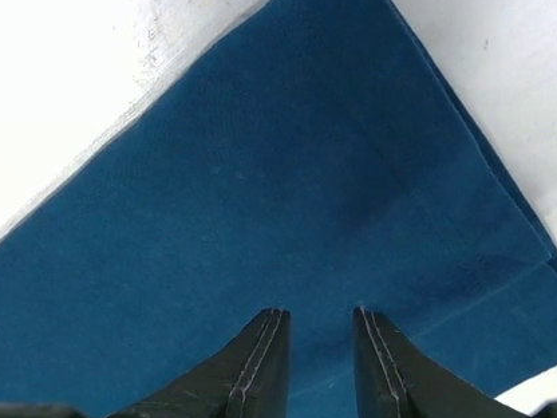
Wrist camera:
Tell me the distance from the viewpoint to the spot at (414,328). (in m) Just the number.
0.192
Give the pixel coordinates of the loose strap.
no loose strap visible
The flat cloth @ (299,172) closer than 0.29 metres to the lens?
yes
